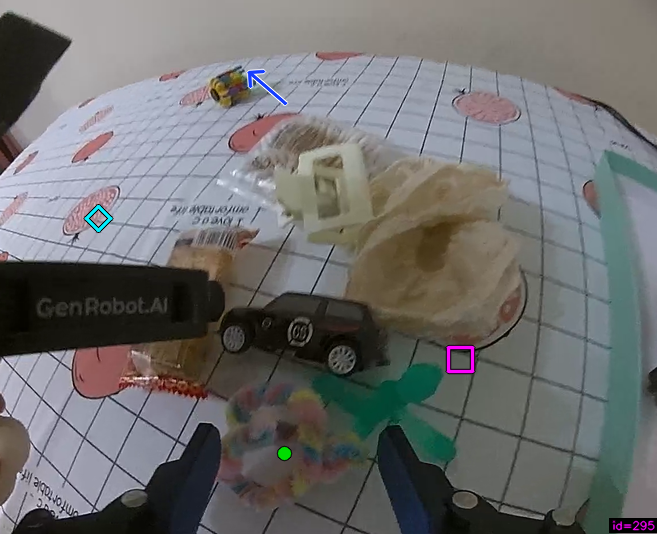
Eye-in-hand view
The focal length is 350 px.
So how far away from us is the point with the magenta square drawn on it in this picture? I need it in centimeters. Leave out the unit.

15

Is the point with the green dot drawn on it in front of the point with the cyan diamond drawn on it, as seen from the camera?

yes

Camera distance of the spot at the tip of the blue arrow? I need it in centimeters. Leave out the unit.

41

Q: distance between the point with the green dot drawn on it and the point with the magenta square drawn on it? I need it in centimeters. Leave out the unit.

9

